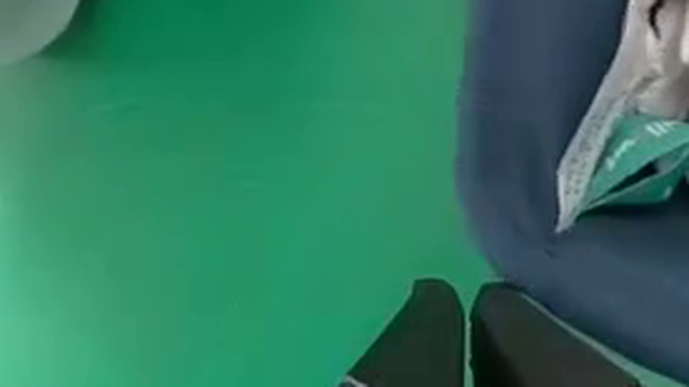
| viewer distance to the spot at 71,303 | 0.28 meters |
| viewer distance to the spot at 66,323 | 0.28 meters |
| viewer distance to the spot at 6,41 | 0.26 meters |
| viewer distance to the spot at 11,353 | 0.28 meters |
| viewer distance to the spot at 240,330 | 0.26 meters |
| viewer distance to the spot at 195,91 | 0.26 meters |
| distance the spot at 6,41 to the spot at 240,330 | 0.12 meters |
